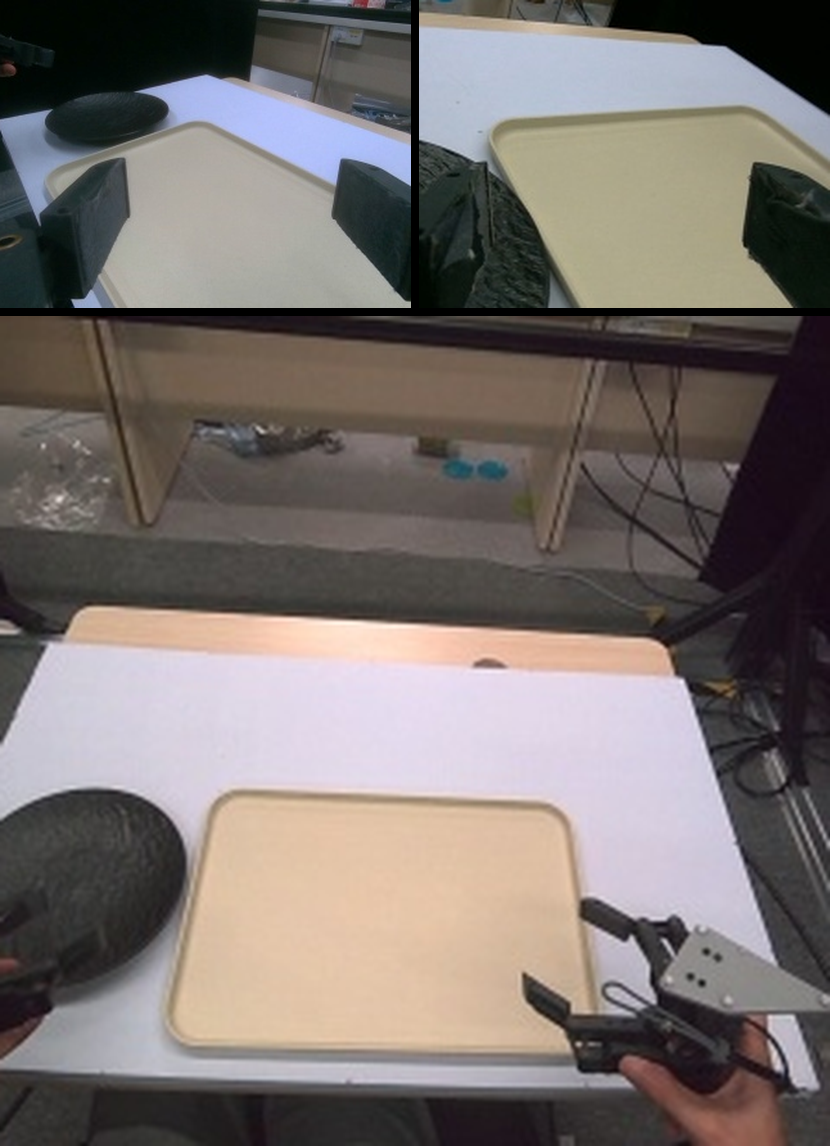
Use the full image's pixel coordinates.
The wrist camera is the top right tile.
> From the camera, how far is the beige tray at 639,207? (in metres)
0.312 metres
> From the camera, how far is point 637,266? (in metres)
0.263 metres
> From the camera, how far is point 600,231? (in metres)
0.277 metres
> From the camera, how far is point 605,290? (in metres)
0.239 metres
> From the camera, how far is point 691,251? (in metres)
0.292 metres
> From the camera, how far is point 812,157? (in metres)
0.478 metres
